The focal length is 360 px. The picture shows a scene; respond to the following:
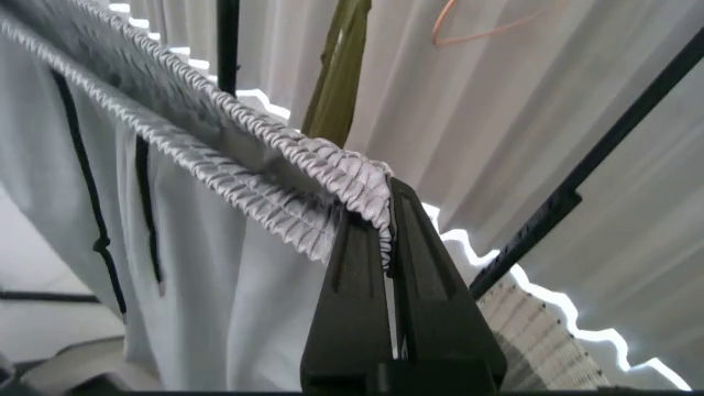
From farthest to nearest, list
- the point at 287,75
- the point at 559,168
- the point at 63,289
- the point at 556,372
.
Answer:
the point at 287,75 → the point at 559,168 → the point at 63,289 → the point at 556,372

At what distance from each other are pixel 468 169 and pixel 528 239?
758 millimetres

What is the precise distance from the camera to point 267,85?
173.6cm

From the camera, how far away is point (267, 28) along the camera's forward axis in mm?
1557

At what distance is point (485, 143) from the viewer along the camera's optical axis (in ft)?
4.06

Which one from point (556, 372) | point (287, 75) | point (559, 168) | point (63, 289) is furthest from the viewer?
point (287, 75)

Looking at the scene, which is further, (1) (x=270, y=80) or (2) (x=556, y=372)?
(1) (x=270, y=80)

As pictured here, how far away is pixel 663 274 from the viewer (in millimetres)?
1124

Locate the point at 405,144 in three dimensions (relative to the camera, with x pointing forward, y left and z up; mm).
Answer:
(1451, -227, 214)

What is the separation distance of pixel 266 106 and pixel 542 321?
1.45 metres

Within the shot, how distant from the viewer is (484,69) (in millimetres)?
1131

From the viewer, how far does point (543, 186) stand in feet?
3.90

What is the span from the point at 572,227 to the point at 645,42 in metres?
0.58

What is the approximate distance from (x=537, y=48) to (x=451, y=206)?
61.5 cm

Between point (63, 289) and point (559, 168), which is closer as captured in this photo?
point (63, 289)

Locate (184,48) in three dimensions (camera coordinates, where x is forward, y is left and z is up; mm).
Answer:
(1838, 854, 769)

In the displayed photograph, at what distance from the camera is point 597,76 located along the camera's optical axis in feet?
3.21

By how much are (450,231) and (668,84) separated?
1.08 meters

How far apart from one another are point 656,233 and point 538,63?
63.8cm

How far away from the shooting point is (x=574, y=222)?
3.916ft

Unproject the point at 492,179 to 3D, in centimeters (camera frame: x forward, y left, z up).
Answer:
(128.3, -51.5, 6.3)

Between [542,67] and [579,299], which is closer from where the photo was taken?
[542,67]

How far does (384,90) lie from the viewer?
4.487 ft
